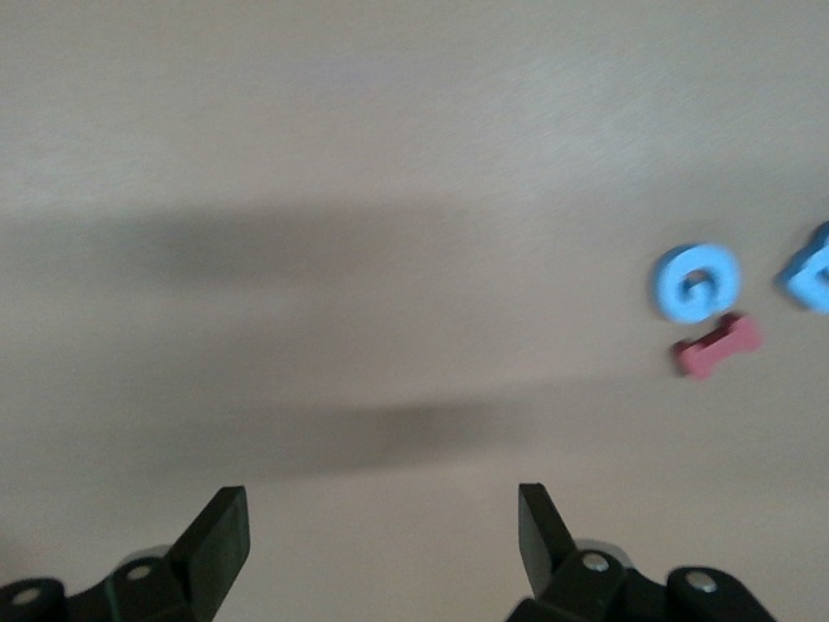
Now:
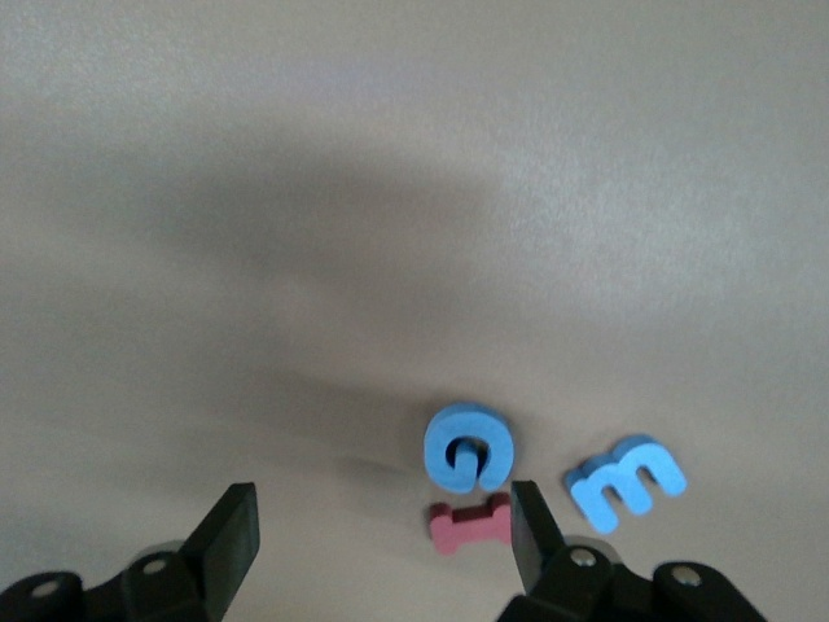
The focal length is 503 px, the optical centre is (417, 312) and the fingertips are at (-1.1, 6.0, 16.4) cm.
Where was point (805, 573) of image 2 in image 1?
out of view
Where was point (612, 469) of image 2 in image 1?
[821, 254]
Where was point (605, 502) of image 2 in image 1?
[822, 284]
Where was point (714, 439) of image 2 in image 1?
out of view
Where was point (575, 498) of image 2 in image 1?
[795, 289]
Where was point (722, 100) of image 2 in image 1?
out of view
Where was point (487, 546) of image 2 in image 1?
[738, 357]
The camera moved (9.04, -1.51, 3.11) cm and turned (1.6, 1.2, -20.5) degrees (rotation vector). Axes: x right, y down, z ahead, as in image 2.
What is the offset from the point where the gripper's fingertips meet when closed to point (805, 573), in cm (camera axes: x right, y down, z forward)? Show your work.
Match in image 1: out of view, so can't triangulate
Depth by eye ≈ 18.9 cm
Right of the camera ≈ 14.7 cm
Down from the camera ≈ 9.9 cm
From the fingertips = (right, down, depth) − fingertips = (14.7, 9.9, 18.9) − (-1.1, 6.0, 16.4) = (15.8, 3.9, 2.5) cm
Between the fingers? no
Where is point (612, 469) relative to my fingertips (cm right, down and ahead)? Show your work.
Match in image 1: (821, 254)
Lens distortion: small
Corrected for the turn = (821, 254) rotated by (-1.6, -1.2, 20.5) degrees = (797, 410)
Parallax in x = 797 − 612 = 185 px
Pixels from centre = 797 − 417 = 380 px
Depth = (focal length × move right − pixels from centre × move ahead) ÷ parallax = (503 × 9.04 − 380 × 3.11) ÷ 185 = (4547.12 − 1181.8) ÷ 185 = 3365.32 ÷ 185 = 18.2 cm
Right of the camera = (x − centre x) × depth ÷ focal length = (612 − 417) × 18.2 ÷ 503 = 7.1 cm
Down from the camera = (y − centre y) × depth ÷ focal length = (469 − 312) × 18.2 ÷ 503 = 5.7 cm
From the fingertips = (right, down, depth) − fingertips = (7.1, 5.7, 18.2) − (-1.1, 6.0, 16.4) = (8.2, -0.3, 1.8) cm
Between the fingers? no
